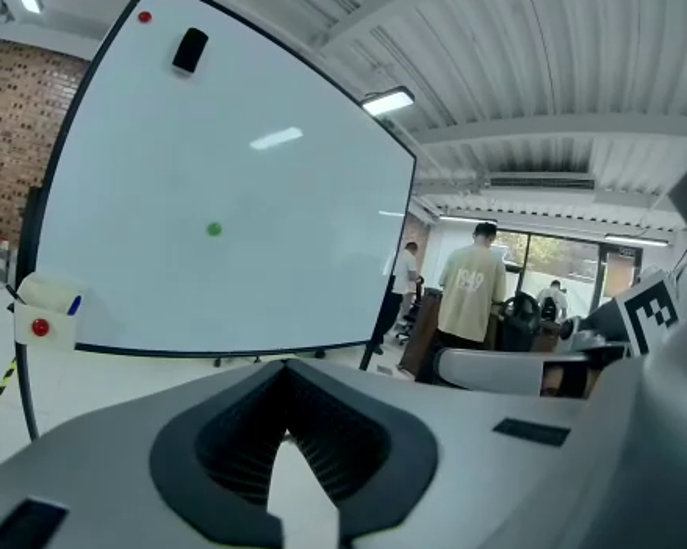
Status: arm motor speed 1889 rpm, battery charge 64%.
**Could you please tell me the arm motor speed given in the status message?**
The arm motor speed is 1889 rpm.

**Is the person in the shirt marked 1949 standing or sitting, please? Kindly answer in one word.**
Standing

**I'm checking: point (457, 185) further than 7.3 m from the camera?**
No

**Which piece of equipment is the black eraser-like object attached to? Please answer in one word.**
Whiteboard

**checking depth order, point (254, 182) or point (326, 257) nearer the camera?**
Point (254, 182)

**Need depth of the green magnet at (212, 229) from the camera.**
About 0.486 m

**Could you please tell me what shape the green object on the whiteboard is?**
The green object is round.

